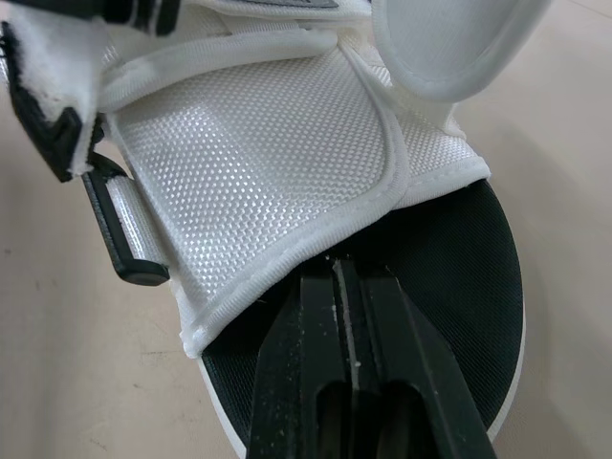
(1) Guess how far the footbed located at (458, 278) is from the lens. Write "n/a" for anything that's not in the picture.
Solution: 9.7 centimetres
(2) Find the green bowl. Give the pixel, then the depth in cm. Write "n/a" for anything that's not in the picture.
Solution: n/a
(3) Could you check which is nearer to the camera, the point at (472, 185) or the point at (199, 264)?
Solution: the point at (199, 264)
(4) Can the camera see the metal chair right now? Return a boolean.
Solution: false
